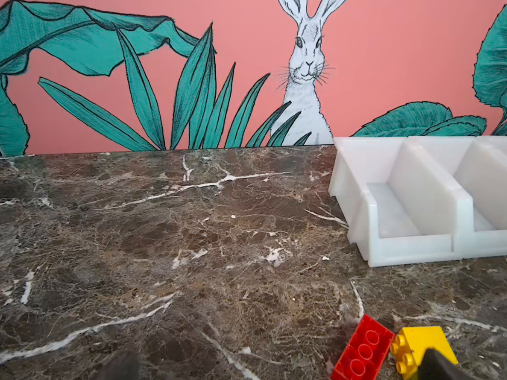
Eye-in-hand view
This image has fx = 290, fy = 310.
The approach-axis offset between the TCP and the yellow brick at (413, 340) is 11.6 centimeters.
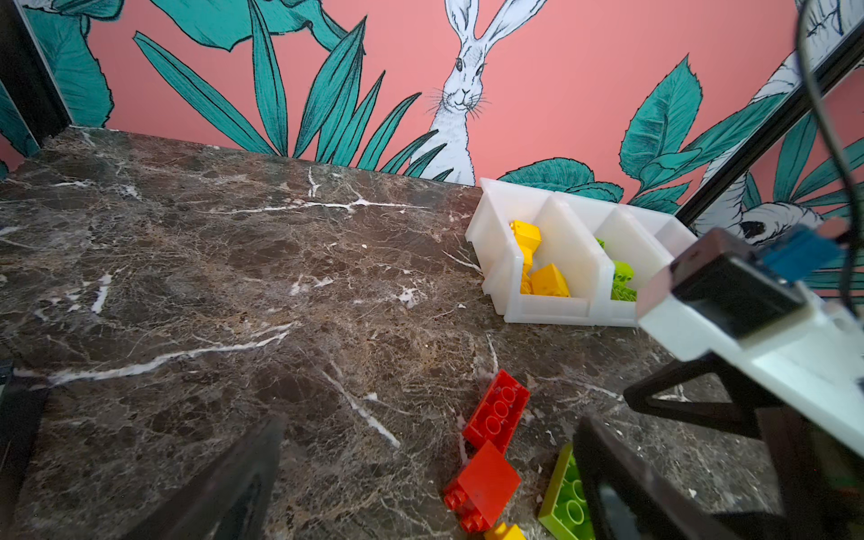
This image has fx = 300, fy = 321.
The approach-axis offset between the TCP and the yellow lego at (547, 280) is 25.7 centimeters.
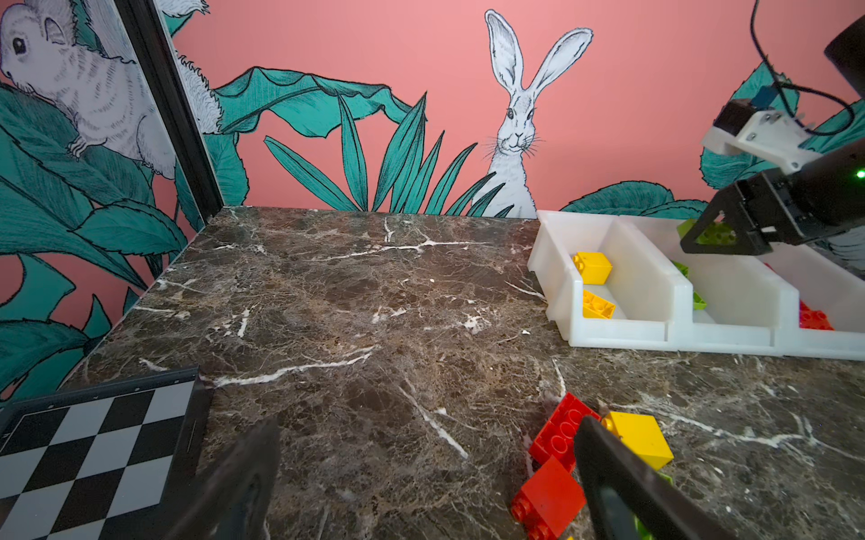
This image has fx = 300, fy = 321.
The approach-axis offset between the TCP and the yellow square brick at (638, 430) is 10.3 centimeters.
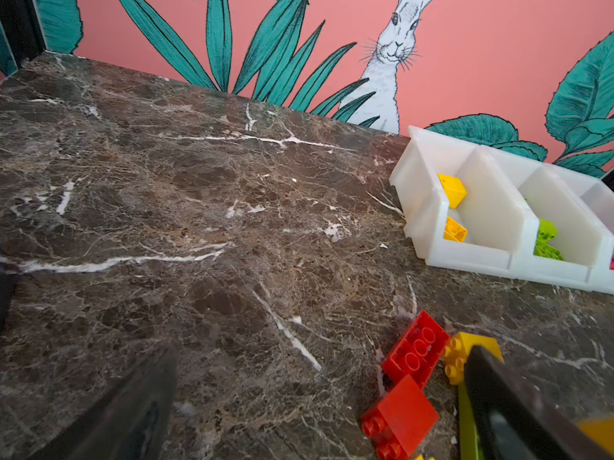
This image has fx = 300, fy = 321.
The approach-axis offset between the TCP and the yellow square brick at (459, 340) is 11.8 centimeters.
